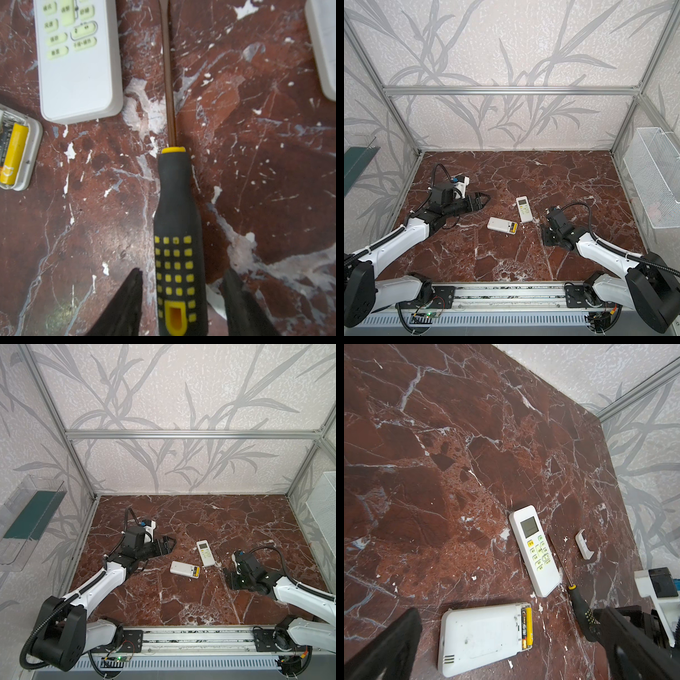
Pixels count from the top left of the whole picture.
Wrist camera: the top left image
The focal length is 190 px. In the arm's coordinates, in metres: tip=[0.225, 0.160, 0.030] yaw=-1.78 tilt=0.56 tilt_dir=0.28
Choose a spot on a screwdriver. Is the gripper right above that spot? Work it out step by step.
Screwdriver: pixel (178, 232)
Spot straight below the gripper: (178, 277)
Error right in the picture ≈ 0.001 m
Error up in the picture ≈ 0.022 m
Picture right, in the arm's axes = (cos(yaw), sin(yaw)) = (cos(-1.78), sin(-1.78)) = (-0.208, -0.978)
Picture up, in the arm's axes = (-sin(yaw), cos(yaw)) = (0.978, -0.208)
Move = error right × picture right + error up × picture up = 0.001 × (-0.208, -0.978) + 0.022 × (0.978, -0.208) = (0.021, -0.006) m
Goal = tip + move = (0.225, 0.160) + (0.021, -0.006) = (0.246, 0.154) m
Length of the move = √(0.021² + (-0.006)²) = 0.022 m
Lined up (within 0.02 m)? 0.022 ≥ 0.02, so no
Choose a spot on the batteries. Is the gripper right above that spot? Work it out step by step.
Batteries: pixel (12, 154)
Spot straight below the gripper: (178, 277)
Error right in the picture ≈ -0.128 m
Error up in the picture ≈ 0.062 m
Picture right, in the arm's axes = (cos(yaw), sin(yaw)) = (cos(-1.78), sin(-1.78)) = (-0.208, -0.978)
Picture up, in the arm's axes = (-sin(yaw), cos(yaw)) = (0.978, -0.208)
Move = error right × picture right + error up × picture up = -0.128 × (-0.208, -0.978) + 0.062 × (0.978, -0.208) = (0.087, 0.112) m
Goal = tip + move = (0.225, 0.160) + (0.087, 0.112) = (0.312, 0.272) m
Length of the move = √(0.087² + 0.112²) = 0.142 m
Lined up (within 0.02 m)? 0.142 ≥ 0.02, so no
